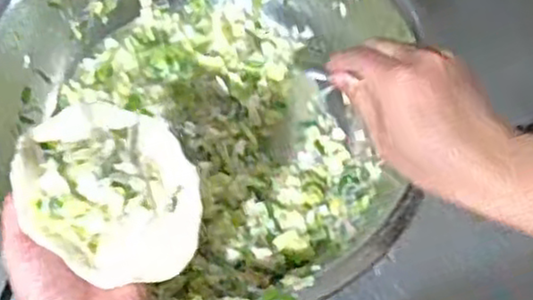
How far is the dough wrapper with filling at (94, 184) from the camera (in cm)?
43.8
